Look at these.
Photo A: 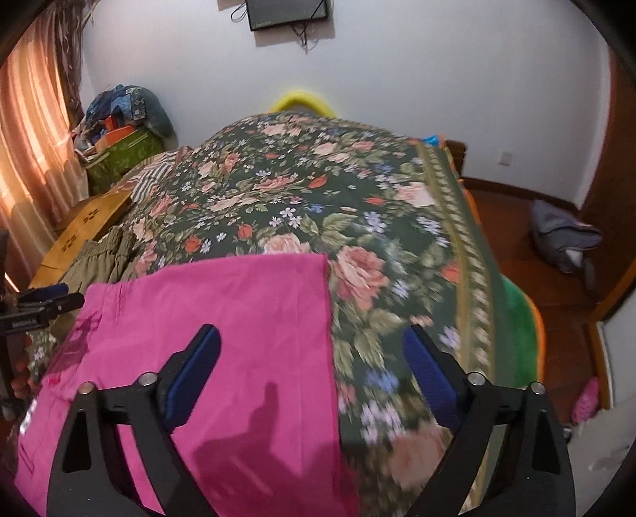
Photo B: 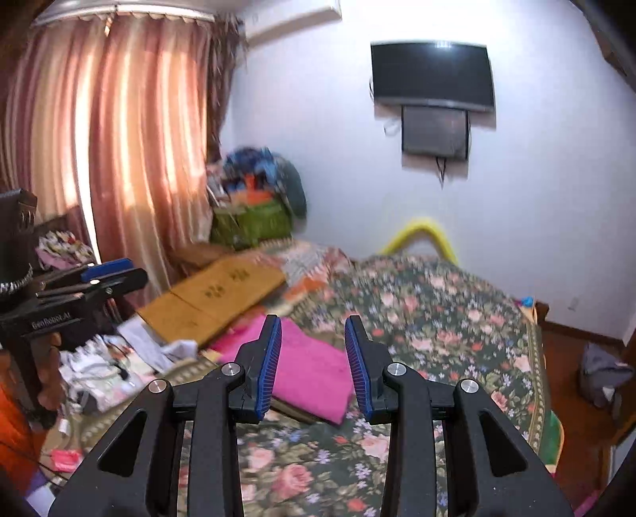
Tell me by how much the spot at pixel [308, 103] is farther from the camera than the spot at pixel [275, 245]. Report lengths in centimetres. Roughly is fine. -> around 22 cm
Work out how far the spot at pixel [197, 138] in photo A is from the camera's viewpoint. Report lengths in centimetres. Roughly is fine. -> around 138 cm
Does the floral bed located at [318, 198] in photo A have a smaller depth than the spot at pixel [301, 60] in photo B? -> yes
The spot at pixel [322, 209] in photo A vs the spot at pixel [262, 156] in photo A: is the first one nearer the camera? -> yes
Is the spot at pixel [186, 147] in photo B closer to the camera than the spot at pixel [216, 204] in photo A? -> no
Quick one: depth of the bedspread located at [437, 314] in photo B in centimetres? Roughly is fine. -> around 58 cm
